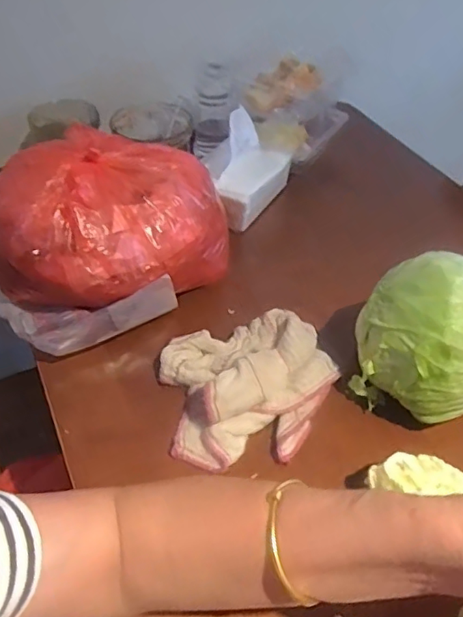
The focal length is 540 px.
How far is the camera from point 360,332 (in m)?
0.48

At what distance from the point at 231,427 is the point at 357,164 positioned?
52.6 cm

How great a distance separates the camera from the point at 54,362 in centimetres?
51.9

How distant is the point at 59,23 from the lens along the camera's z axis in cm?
52.7

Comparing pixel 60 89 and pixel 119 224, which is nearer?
pixel 119 224

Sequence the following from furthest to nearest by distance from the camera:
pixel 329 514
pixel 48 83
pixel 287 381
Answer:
pixel 48 83
pixel 287 381
pixel 329 514

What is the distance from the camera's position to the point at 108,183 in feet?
1.71

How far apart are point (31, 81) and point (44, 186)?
23.5 centimetres

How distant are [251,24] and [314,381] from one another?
477 mm

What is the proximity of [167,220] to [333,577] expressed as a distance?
340 millimetres

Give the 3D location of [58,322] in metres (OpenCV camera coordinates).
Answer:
(-0.169, 0.014, 0.523)

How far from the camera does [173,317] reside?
579 mm

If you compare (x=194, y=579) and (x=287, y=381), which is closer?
(x=194, y=579)

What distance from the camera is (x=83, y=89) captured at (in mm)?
694

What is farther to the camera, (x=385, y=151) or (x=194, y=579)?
(x=385, y=151)

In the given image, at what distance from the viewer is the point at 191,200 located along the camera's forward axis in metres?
0.54

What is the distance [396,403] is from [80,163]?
0.36 meters

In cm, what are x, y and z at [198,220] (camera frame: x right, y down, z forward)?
(-3.3, -8.6, 53.3)

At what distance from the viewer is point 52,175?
1.659ft

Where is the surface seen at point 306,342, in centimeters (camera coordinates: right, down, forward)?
(7.1, 3.2, 51.3)

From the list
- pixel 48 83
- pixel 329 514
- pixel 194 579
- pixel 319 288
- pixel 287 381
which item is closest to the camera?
pixel 329 514

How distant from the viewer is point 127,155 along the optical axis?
0.54 m

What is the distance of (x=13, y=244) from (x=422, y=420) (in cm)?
39.8
